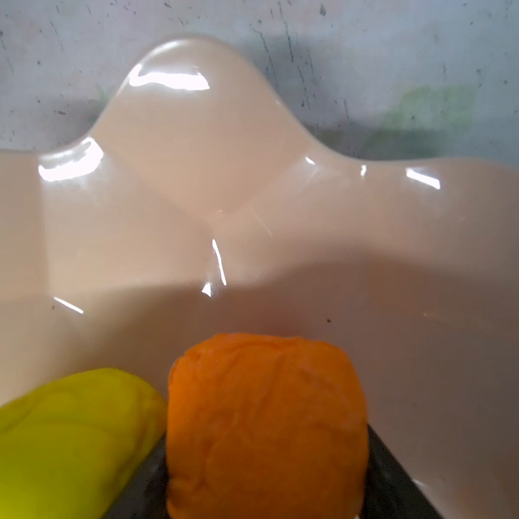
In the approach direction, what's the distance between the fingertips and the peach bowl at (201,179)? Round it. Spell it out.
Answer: two inches
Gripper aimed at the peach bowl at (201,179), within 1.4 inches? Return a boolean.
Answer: false
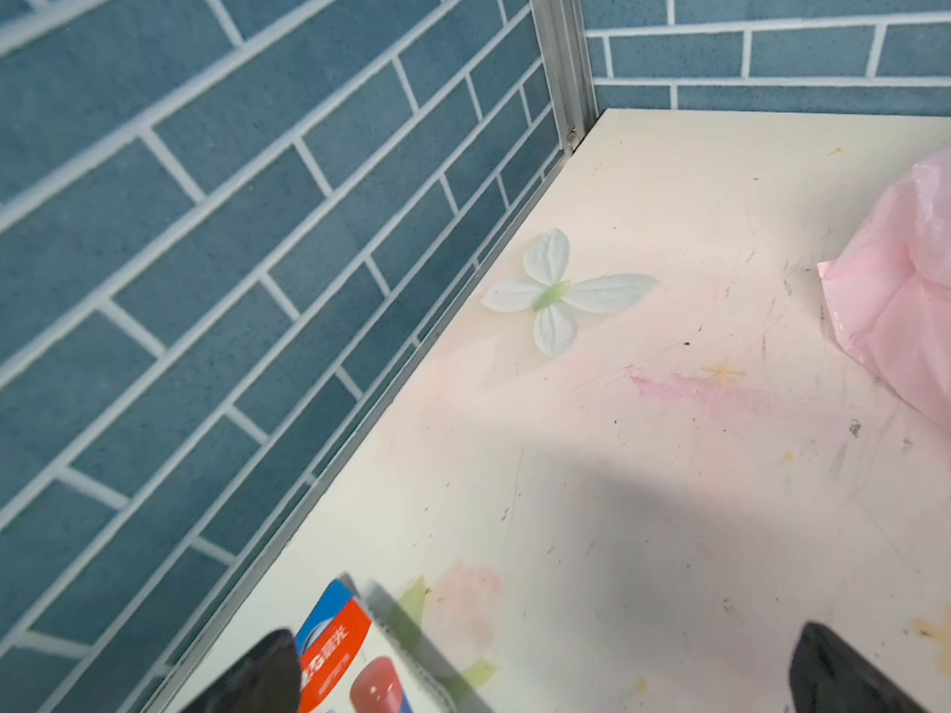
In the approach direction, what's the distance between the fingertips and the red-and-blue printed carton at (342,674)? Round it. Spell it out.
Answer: three inches
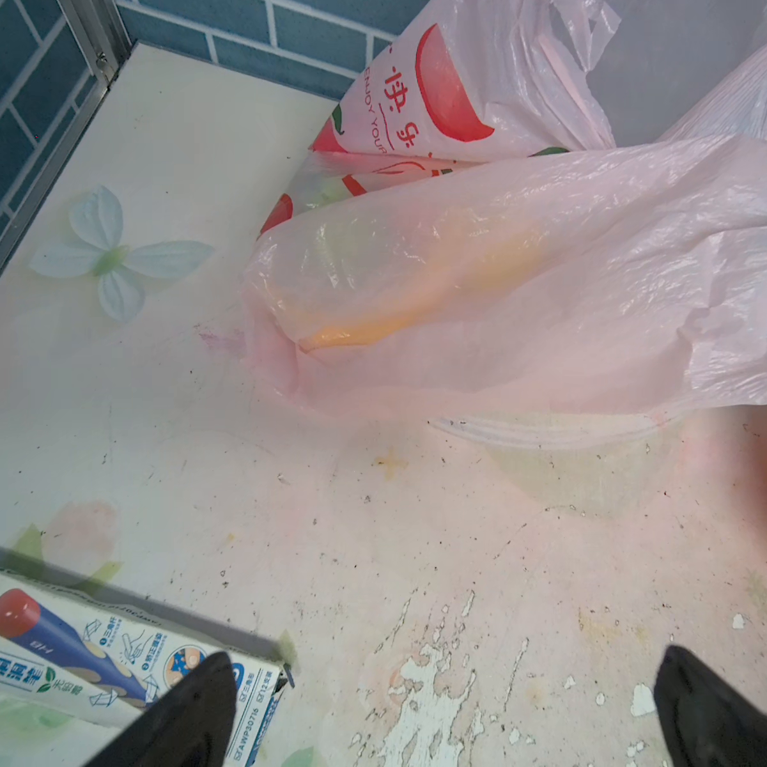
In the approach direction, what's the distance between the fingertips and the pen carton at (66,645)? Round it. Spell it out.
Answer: four inches
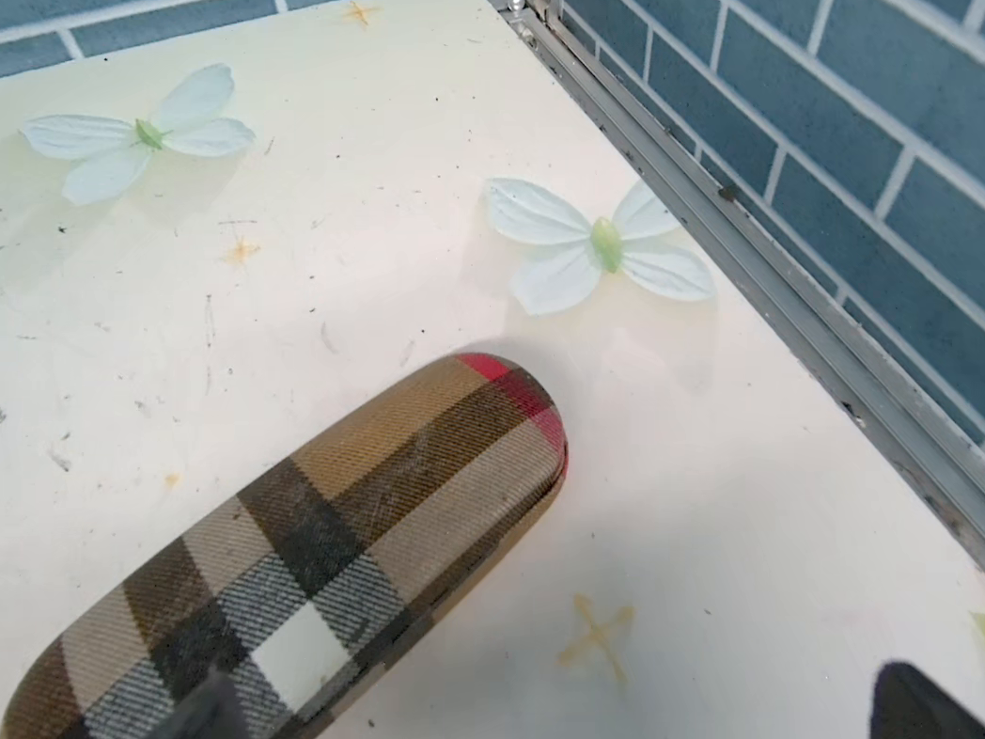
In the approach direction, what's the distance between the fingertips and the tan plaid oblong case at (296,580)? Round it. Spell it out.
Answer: two inches
